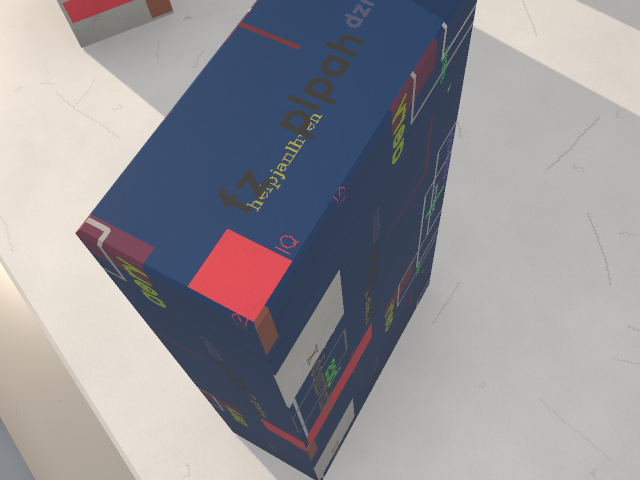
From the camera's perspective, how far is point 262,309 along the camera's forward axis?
4.77 inches

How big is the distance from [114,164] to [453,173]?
6.01 inches

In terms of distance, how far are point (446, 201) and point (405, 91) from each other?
18.1 centimetres

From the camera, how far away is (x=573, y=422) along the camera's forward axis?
27.2 centimetres

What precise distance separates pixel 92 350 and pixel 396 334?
122 mm

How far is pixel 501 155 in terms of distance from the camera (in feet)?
1.066

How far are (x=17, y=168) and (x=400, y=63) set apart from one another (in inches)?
9.84

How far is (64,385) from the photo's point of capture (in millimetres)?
1253

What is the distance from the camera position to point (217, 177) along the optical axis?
0.133 m

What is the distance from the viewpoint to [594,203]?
31.1 cm

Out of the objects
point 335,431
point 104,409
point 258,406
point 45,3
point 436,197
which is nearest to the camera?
point 258,406

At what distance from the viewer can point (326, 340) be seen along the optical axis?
6.76 inches

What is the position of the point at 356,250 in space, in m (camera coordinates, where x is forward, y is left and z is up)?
(0.160, -0.008, -0.002)

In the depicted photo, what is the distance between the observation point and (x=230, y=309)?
122mm

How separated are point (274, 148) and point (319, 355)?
0.058 m

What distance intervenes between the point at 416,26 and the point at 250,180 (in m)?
0.047

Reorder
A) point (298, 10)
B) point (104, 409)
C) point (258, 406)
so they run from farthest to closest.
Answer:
1. point (104, 409)
2. point (258, 406)
3. point (298, 10)

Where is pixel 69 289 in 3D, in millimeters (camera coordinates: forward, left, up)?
(309, 105, -21)

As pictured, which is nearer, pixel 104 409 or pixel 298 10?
pixel 298 10

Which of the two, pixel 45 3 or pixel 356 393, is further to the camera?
pixel 45 3

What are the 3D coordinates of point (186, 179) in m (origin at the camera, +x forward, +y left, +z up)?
(0.133, 0.024, 0.011)

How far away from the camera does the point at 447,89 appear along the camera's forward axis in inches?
6.77
